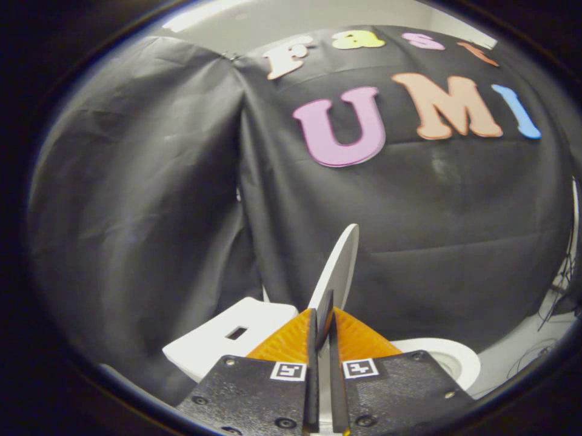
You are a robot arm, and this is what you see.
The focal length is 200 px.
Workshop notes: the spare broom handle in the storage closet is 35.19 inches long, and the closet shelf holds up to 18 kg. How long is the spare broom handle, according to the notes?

35.19 inches

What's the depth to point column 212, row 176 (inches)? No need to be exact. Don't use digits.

twenty-two inches

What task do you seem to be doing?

Picking up or placing a plate-like white object

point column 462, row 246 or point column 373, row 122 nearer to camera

point column 462, row 246

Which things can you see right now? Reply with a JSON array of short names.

["gripper with orange fingers", "white disc-like object", "white object with a rectangular slot", "round white object", "black cloth backdrop", "colorful letters", "black-and-white square markers", "cables"]

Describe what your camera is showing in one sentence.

A gripper with orange fingers is at a thin white disc-like object, with other white items nearby and a black cloth backdrop bearing colorful letters behind.

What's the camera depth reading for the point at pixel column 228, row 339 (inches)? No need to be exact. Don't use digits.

thirteen inches

